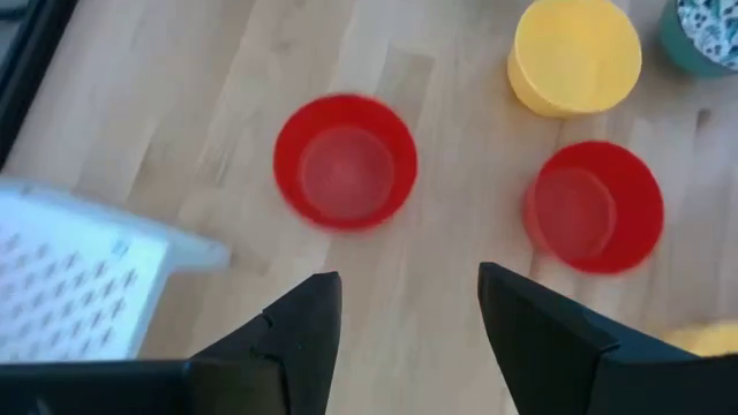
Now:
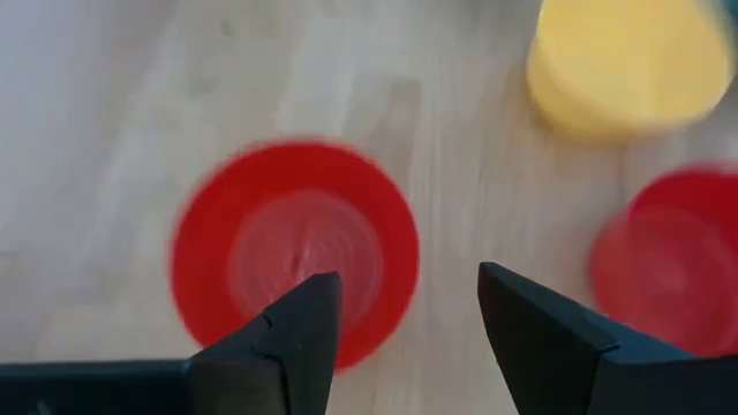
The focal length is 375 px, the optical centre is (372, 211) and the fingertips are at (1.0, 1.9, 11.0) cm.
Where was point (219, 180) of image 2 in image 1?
[298, 115]
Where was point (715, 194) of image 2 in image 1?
[607, 160]
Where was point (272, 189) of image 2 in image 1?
[329, 122]
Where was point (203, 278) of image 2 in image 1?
[286, 171]
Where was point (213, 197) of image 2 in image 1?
[294, 125]
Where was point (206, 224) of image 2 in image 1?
[290, 140]
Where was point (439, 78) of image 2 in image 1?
[447, 57]
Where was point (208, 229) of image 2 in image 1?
[290, 144]
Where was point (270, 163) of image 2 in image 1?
[329, 107]
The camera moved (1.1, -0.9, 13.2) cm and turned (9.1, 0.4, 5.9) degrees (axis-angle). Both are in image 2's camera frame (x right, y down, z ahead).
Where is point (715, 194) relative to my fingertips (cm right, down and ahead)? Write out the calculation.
Match in image 1: (607, 160)
Lens distortion: small
With the camera's turn undone = (607, 160) rotated by (-9.1, -0.4, -5.9) degrees = (597, 197)
Disparity in x = 597 - 715 = -118 px
Pixels from centre = 597 - 372 = 225 px
Depth = (focal length * move right - pixels from centre * move ahead) / disparity = (375 * 1.1 - 225 * 13.2) / (-118) = (412.5 - 2970) / (-118) = -2557.5 / (-118) = 21.7 cm
Right of the camera ~ 20.2 cm
Down from the camera ~ -1.0 cm
Offset = (right, down, depth) - fingertips = (20.2, -1.0, 21.7) - (1.0, 1.9, 11.0) = (19.2, -2.9, 10.7) cm
Between the fingers? no
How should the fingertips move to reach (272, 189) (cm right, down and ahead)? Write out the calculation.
Match in image 1: (329, 122)
Lens distortion: small
With the camera's turn undone = (329, 122) rotated by (-9.1, -0.4, -5.9) degrees = (322, 188)
Disparity in x = 322 - 272 = 50 px
Pixels from centre = 322 - 372 = -50 px
Depth = (focal length * move right - pixels from centre * move ahead) / disparity = (375 * 1.1 - (-50) * 13.2) / 50 = (412.5 - (-660)) / 50 = 1072.5 / 50 = 21.4 cm
Right of the camera = (x - centre x) * depth / focal length = (272 - 372) * 21.4 / 375 = -5.7 cm
Down from the camera = (y - centre y) * depth / focal length = (189 - 211) * 21.4 / 375 = -1.3 cm
Offset = (right, down, depth) - fingertips = (-5.7, -1.3, 21.4) - (1.0, 1.9, 11.0) = (-6.7, -3.2, 10.4) cm
Between the fingers? no
